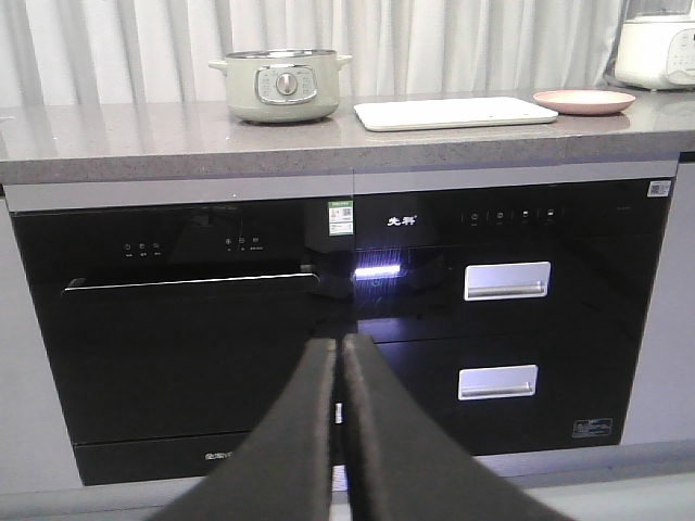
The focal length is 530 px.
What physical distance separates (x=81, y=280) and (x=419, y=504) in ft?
3.364

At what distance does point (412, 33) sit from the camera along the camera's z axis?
4.779ft

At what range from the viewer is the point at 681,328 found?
43.80 inches

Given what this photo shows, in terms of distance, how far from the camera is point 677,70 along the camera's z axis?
1327 mm

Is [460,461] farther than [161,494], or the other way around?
[161,494]

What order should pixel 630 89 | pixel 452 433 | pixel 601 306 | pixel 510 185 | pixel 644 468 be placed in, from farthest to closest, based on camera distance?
pixel 630 89, pixel 644 468, pixel 452 433, pixel 601 306, pixel 510 185

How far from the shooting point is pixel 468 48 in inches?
58.82

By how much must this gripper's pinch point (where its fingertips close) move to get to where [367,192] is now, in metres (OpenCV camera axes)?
(0.058, -0.109, 0.838)

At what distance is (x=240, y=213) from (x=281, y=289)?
15.9cm

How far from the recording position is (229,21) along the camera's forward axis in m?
1.438

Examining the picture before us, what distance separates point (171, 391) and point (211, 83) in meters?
0.833

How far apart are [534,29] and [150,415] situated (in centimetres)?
137.0

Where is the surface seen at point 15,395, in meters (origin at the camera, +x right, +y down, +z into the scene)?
(-0.621, 0.310, 1.052)

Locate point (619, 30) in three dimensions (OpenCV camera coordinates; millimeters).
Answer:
(773, -560, 1469)

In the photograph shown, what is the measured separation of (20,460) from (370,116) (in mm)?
1016

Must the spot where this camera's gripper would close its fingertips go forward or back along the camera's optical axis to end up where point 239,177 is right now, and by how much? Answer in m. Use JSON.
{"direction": "forward", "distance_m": 0.807}

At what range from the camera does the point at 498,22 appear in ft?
4.852

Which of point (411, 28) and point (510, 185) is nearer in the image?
point (510, 185)

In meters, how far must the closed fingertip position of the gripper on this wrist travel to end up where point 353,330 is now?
0.953

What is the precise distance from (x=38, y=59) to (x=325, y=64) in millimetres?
860

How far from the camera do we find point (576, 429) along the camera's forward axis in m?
1.204

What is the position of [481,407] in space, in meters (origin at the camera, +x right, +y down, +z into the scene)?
(0.315, 0.368, 1.161)

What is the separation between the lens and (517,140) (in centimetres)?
92.5

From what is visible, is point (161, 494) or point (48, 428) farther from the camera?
point (161, 494)

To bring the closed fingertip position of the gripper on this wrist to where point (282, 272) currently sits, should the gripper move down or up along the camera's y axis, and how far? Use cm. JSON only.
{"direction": "down", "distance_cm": 3.7}

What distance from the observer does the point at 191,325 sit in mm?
1021

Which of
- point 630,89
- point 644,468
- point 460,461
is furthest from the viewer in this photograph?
point 630,89
